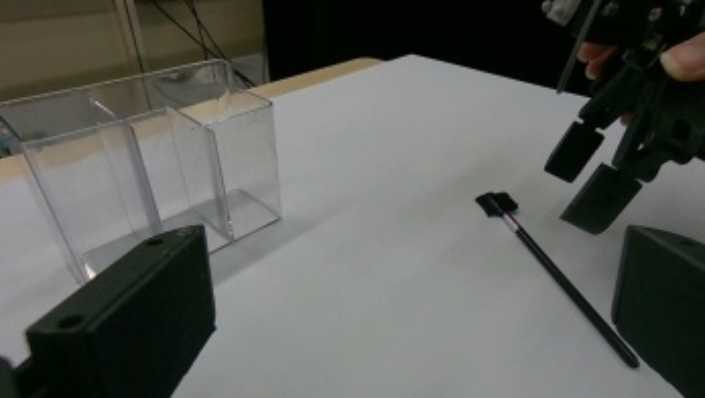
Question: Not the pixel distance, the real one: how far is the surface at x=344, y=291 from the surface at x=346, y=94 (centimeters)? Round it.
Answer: 33 cm

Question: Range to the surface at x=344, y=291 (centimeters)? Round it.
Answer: 26 cm

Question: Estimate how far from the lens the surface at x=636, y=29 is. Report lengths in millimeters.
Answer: 211 mm

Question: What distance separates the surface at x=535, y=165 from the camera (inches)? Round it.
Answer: 16 in

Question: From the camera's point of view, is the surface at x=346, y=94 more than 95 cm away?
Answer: No

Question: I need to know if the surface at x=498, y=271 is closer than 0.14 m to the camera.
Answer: No

